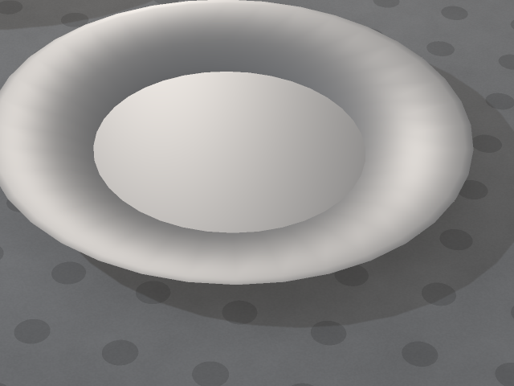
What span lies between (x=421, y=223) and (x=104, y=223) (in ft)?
0.364

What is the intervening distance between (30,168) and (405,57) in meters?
0.163

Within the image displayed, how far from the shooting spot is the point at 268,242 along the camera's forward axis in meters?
0.522

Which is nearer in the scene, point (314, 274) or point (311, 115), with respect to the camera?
point (314, 274)

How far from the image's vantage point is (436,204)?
0.534m

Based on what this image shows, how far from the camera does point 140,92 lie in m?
0.603

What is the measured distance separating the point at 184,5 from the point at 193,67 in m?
0.035

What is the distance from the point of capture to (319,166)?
0.567 metres

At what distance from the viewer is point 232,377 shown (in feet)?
1.585

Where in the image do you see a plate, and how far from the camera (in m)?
(231, 141), 0.578 m

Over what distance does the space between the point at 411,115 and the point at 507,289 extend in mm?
93

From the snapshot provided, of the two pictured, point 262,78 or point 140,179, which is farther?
point 262,78

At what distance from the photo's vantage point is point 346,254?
0.512 metres

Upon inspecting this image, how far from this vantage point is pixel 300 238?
523 millimetres

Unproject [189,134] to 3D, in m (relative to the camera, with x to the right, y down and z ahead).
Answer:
(-0.026, -0.023, 0.581)

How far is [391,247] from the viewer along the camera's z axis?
0.514m

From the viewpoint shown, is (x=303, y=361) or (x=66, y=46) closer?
(x=303, y=361)

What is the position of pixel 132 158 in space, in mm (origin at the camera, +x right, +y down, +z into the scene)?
(-47, -13, 568)
